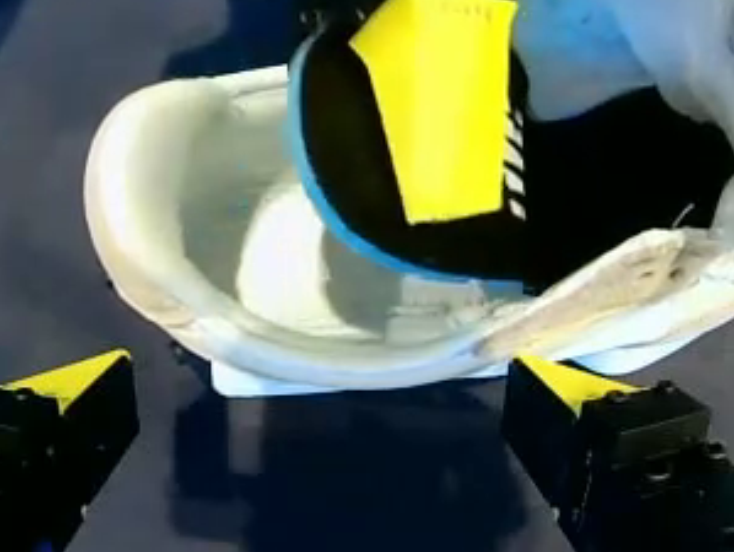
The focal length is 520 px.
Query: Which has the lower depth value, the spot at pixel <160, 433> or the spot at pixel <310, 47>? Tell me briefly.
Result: the spot at pixel <310, 47>
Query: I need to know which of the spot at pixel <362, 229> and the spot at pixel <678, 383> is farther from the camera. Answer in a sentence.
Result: The spot at pixel <678, 383> lies farther out.
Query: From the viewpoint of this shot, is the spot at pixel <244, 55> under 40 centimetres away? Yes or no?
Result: yes
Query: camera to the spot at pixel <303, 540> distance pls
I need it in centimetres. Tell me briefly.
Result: Maybe 18.6 centimetres.
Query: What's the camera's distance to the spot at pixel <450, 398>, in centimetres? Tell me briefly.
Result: Maybe 19.6 centimetres.
